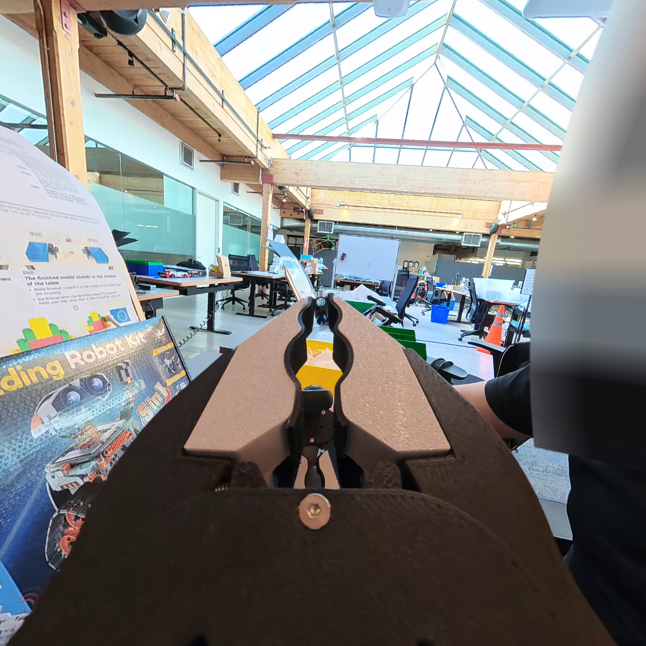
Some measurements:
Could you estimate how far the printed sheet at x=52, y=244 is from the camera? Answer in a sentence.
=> That's 1.2 ft.
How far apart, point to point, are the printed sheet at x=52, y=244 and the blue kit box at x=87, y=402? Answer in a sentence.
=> My estimate is 0.7 ft.
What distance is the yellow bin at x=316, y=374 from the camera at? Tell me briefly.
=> Roughly 2.0 ft.
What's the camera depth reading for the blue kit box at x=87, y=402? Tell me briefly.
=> Somewhere near 0.9 ft.
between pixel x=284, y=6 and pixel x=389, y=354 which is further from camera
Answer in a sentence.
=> Pixel x=284, y=6 lies farther out.
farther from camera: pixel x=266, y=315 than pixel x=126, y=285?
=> yes
